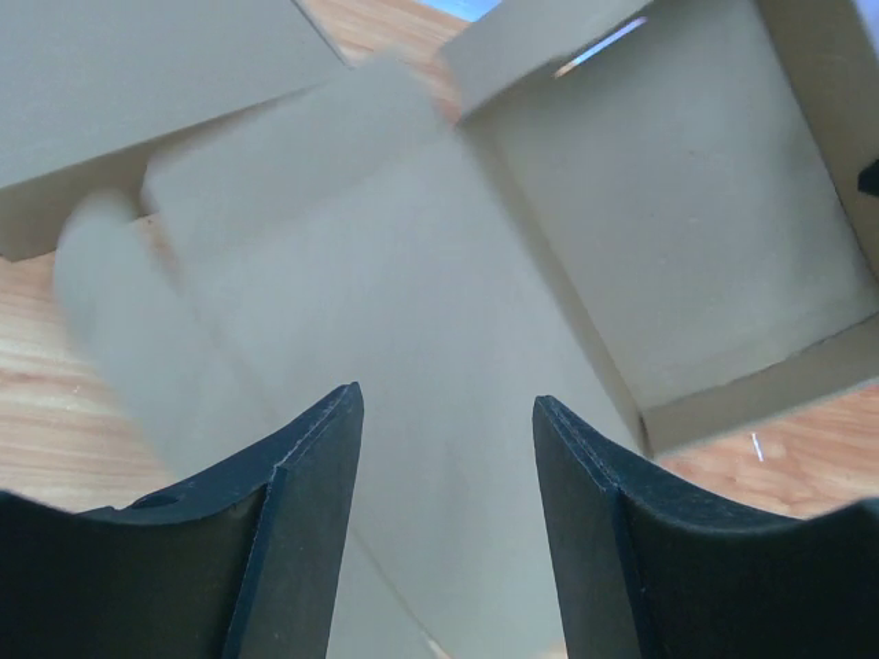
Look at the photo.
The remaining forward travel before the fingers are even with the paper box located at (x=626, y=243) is twenty-two centimetres.
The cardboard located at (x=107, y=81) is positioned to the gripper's left.
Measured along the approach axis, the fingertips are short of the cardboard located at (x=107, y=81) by twenty-five centimetres.
